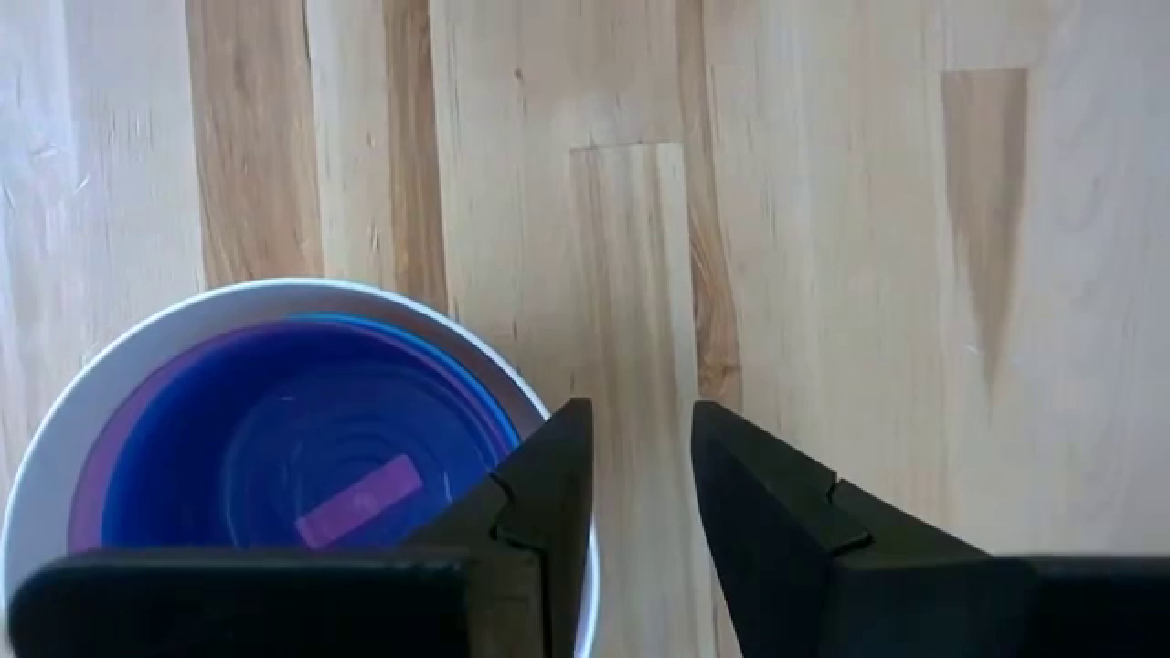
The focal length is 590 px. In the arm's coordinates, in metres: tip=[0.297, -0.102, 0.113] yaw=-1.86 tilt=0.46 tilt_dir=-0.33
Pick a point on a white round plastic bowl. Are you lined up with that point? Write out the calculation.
White round plastic bowl: pixel (233, 307)
Spot straight below the gripper: (613, 420)
Gap right in the picture ≈ -0.106 m
Gap up in the picture ≈ 0.033 m
Picture right, in the arm's axes = (cos(yaw), sin(yaw)) = (cos(-1.86), sin(-1.86)) = (-0.285, -0.958)
Picture up, in the arm's axes = (-sin(yaw), cos(yaw)) = (0.958, -0.285)
Move = gap right * picture right + gap up * picture up = -0.106 * (-0.285, -0.958) + 0.033 * (0.958, -0.285) = (0.062, 0.092) m
New position = tip + move = (0.297, -0.102) + (0.062, 0.092) = (0.359, -0.010) m
Length of the move = sqrt(0.062^2 + 0.092^2) = 0.111 m
Lined up (within 0.02 m)? 0.111 >= 0.02, so no
